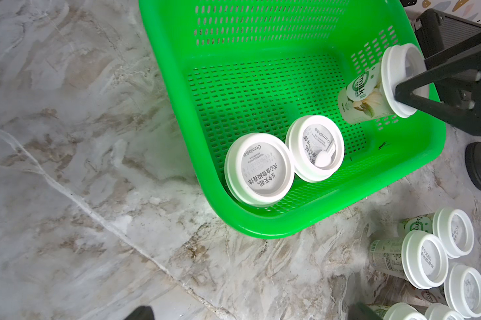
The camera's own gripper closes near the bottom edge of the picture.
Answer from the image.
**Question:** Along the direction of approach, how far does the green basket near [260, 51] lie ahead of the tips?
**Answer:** 31.7 cm.

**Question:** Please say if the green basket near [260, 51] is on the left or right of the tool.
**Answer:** Right.

